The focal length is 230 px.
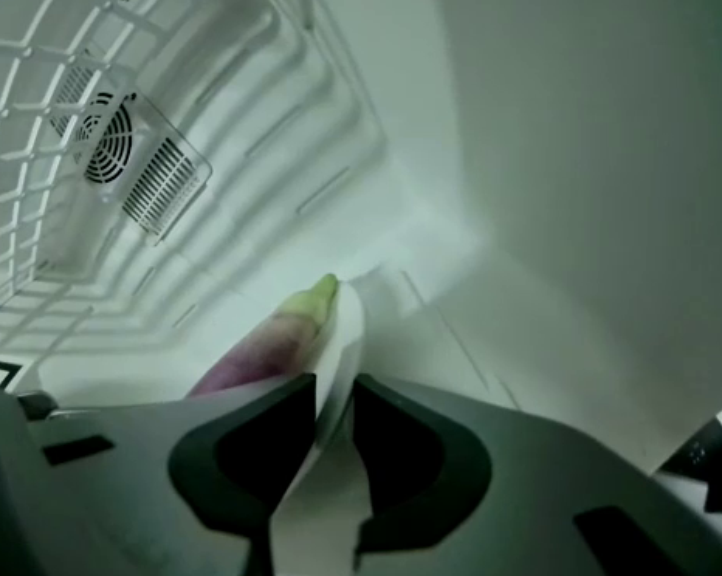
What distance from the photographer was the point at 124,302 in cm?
19.8

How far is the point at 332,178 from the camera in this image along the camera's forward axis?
0.172 meters

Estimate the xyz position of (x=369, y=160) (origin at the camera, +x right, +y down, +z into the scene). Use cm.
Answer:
(0.8, -9.9, 16.7)

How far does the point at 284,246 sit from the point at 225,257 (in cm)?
5.8

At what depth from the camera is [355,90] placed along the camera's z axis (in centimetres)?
13.1

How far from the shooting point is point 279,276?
210 millimetres

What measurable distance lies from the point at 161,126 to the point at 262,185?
0.100 metres

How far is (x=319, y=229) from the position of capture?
19.2 cm

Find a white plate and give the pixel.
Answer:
[340,332]

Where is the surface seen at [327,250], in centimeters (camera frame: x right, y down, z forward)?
(-2.9, -3.3, 20.2)

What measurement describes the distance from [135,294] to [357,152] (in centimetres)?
27.9

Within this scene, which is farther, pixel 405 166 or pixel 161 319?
pixel 161 319

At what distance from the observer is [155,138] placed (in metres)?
0.123

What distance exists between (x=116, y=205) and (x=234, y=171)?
128 millimetres

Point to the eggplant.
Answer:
[256, 347]

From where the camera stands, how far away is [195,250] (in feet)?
0.605

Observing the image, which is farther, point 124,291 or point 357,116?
point 124,291

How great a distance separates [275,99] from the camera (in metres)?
0.132

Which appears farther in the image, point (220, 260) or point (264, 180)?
point (220, 260)
